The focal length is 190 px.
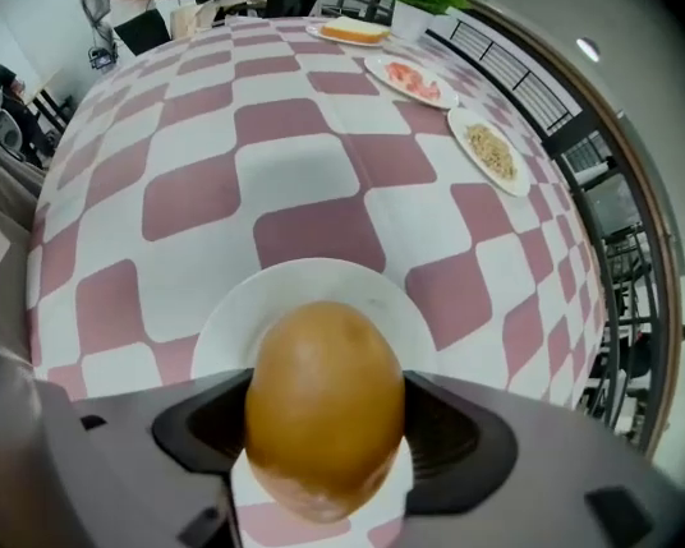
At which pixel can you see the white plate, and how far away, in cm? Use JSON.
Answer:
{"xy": [224, 330], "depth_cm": 9.7}

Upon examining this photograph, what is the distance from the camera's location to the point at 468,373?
13.0 centimetres

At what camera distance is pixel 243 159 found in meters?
0.134

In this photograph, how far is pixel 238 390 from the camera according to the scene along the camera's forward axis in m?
0.061

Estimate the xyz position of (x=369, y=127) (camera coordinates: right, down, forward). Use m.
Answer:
(0.031, -0.151, 0.172)

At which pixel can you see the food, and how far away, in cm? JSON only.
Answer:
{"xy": [325, 397], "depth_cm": 5.3}

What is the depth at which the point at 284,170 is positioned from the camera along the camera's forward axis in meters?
0.139

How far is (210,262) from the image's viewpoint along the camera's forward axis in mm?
111

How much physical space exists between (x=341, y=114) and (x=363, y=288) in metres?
0.183

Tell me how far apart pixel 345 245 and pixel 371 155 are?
0.096 metres

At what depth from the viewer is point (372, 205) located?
0.480 feet

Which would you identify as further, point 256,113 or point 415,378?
point 256,113

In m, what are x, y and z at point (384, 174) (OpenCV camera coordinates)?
(0.037, -0.087, 0.157)

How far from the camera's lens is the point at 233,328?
9.8cm

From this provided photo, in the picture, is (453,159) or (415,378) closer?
(415,378)

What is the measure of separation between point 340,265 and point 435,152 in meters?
0.174

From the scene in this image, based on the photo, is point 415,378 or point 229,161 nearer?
point 415,378

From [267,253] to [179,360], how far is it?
0.304 feet

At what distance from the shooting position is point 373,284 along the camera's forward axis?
0.122 m
